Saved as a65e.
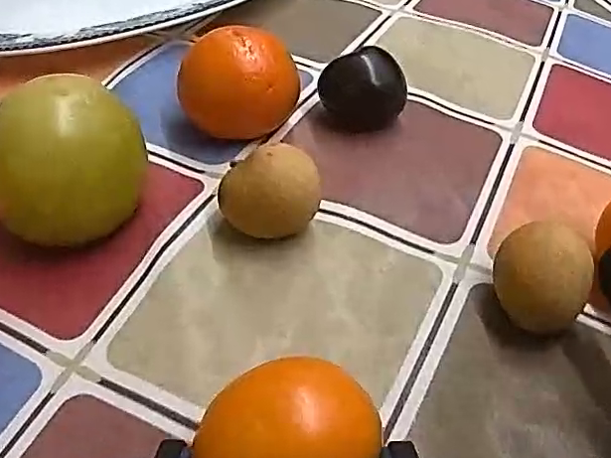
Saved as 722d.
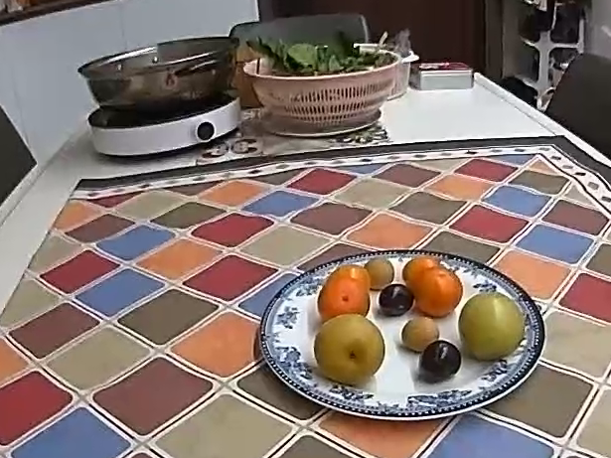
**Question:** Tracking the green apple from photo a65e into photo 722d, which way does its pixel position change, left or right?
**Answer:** right

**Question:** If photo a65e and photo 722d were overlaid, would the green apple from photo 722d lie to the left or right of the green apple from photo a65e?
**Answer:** right

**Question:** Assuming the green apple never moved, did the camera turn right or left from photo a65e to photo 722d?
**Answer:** left

